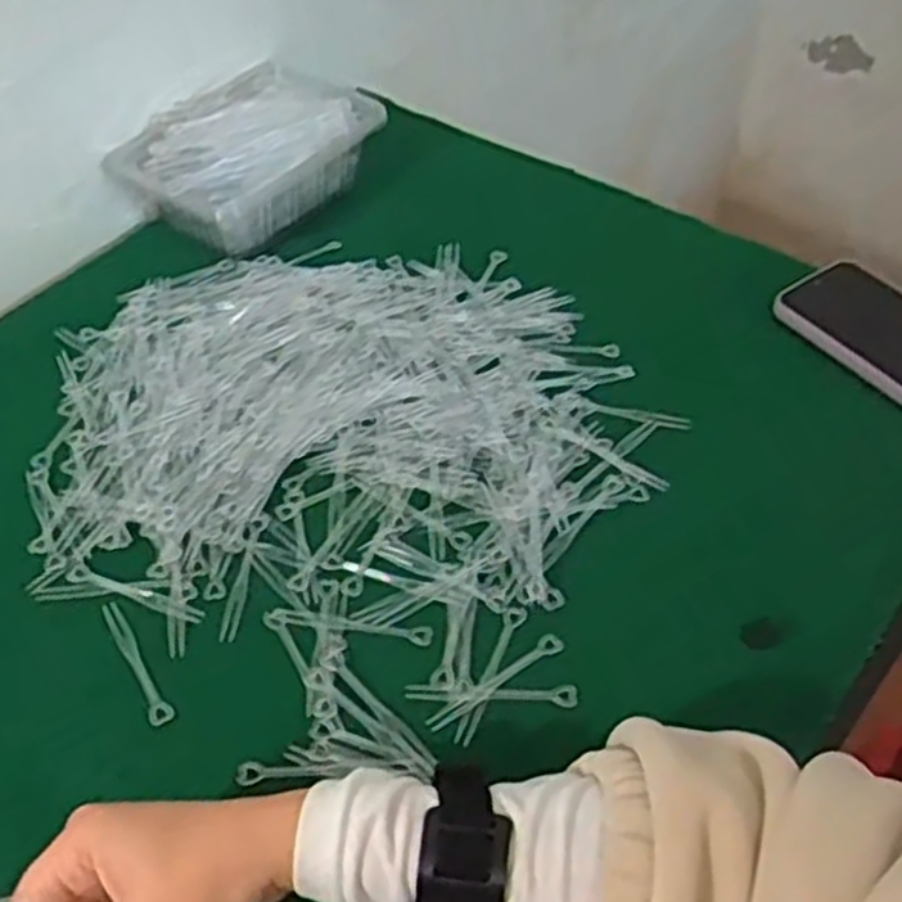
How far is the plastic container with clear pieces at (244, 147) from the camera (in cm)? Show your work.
Edge pixels: (164, 219), (355, 89)
Real size ~ 17.3 cm
Apparent size = sqrt((355 - 164)**2 + (219 - 89)**2) = 231 px
Focal length ~ 1010 px
Depth = focal length * real size / apparent size = 1010 * 17.3 / 231 = 75.6 cm
